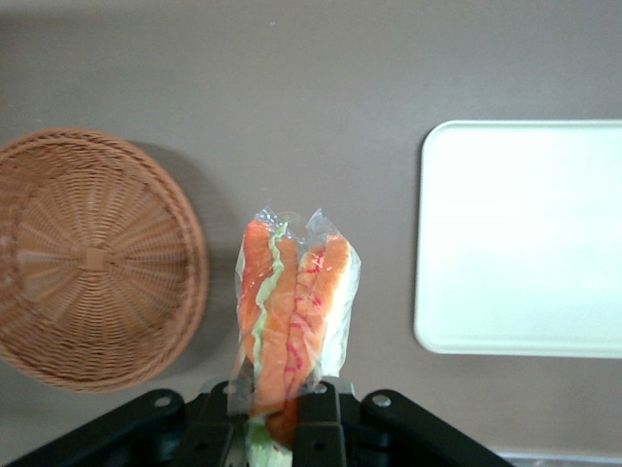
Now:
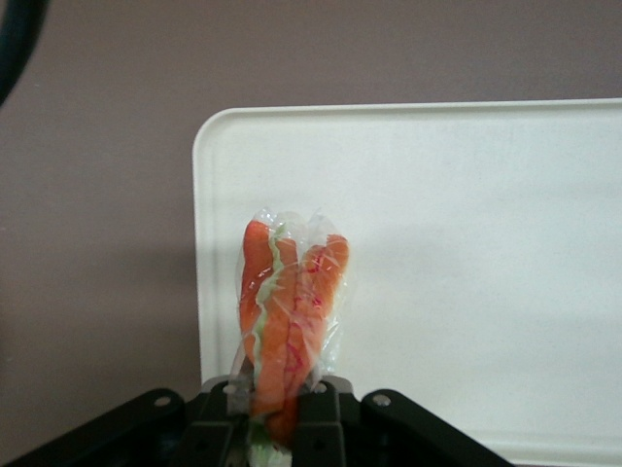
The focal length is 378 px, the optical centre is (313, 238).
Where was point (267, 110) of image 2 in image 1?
[475, 120]
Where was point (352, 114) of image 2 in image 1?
[529, 125]
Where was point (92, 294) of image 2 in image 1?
hidden
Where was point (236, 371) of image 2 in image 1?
on the gripper
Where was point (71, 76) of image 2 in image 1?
[329, 91]
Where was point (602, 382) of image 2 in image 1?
out of view
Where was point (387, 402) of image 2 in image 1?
on the gripper
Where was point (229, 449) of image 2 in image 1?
on the gripper
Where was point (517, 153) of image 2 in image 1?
out of view
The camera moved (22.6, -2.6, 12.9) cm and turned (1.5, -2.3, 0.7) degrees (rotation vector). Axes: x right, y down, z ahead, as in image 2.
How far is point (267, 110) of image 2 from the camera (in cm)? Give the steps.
Same point in image 1: (475, 120)
Lens distortion: small
With the camera's turn undone = (475, 120) rotated by (-1.5, 2.3, -0.7) degrees = (490, 127)
Parallax in x = 490 - 267 = 223 px
Pixels from centre = 490 - 313 = 177 px
Depth = (focal length * move right - pixels from centre * move ahead) / parallax = (378 * 22.6 - 177 * 12.9) / 223 = (8542.8 - 2283.3) / 223 = 6259.5 / 223 = 28.1 cm
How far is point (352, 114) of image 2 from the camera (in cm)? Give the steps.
Same point in image 1: (529, 125)
Lens distortion: small
With the camera's turn undone = (529, 125) rotated by (-1.5, 2.3, -0.7) degrees = (546, 130)
Parallax in x = 546 - 352 = 194 px
Pixels from centre = 546 - 313 = 233 px
Depth = (focal length * move right - pixels from centre * move ahead) / parallax = (378 * 22.6 - 233 * 12.9) / 194 = (8542.8 - 3005.7) / 194 = 5537.1 / 194 = 28.5 cm
